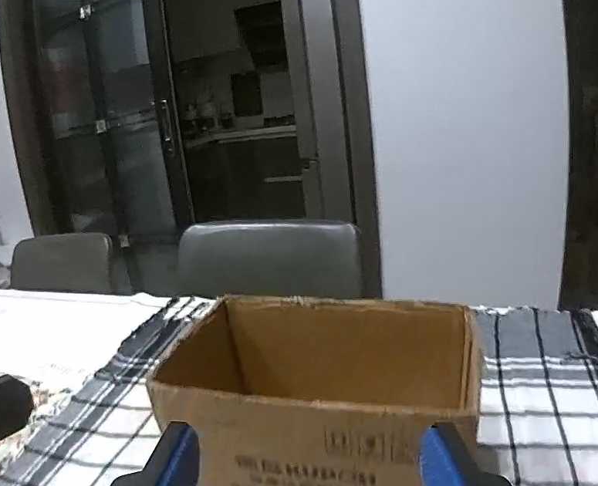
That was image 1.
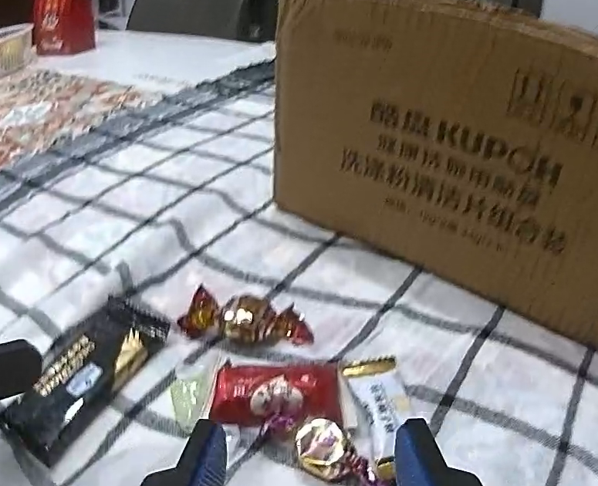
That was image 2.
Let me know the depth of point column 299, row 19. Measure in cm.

24

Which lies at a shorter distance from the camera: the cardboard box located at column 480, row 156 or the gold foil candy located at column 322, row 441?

gold foil candy

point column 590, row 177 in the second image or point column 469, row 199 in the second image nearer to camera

point column 590, row 177 in the second image

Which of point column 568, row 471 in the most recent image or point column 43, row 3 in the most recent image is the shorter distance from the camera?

point column 568, row 471 in the most recent image

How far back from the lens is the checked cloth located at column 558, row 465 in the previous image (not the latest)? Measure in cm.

36

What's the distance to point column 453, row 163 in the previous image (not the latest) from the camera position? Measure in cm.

135

